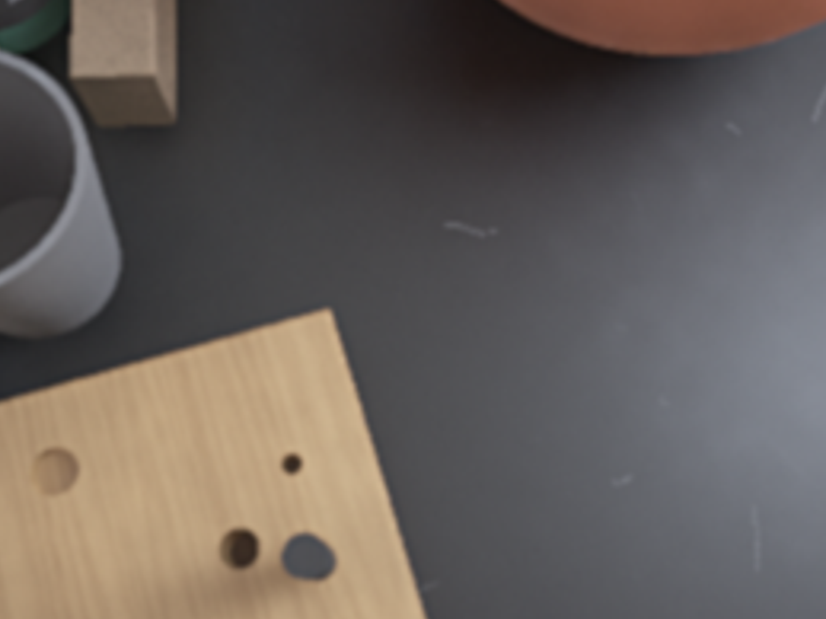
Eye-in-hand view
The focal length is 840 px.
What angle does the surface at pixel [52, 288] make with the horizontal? roughly 81°
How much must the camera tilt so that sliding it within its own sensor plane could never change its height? roughly 19°
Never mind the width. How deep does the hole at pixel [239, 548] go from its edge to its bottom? roughly 2cm
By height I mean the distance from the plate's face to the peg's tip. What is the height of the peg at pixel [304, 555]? roughly 6cm
